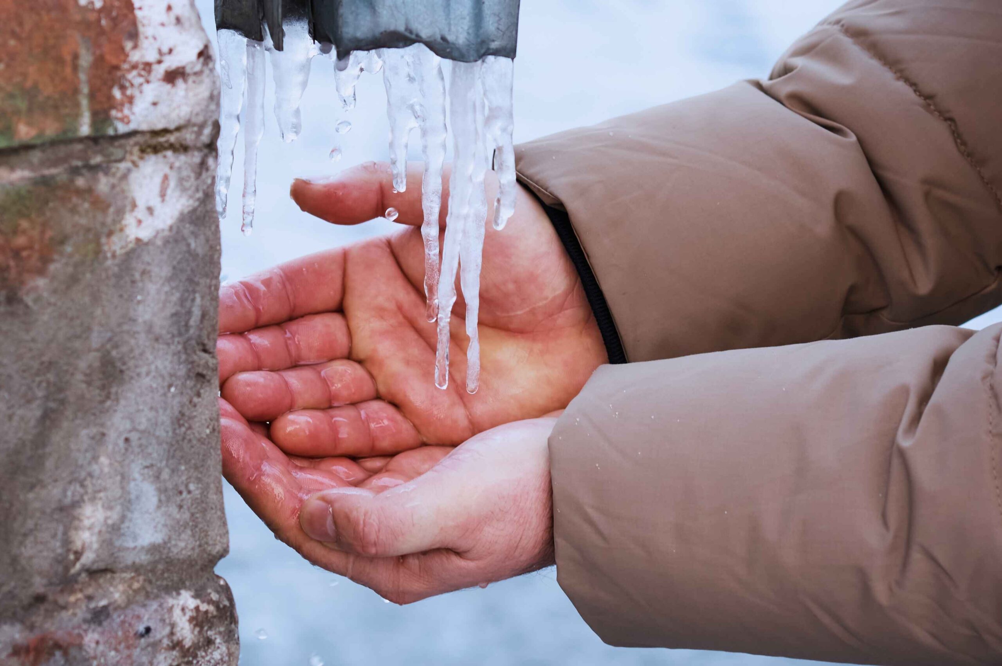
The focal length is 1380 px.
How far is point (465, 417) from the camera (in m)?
0.64
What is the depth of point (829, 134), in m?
0.65
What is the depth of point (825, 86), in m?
0.66
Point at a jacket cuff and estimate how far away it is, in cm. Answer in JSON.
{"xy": [588, 283], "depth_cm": 64.9}
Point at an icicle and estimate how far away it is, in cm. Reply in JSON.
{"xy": [462, 207], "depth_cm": 52.6}
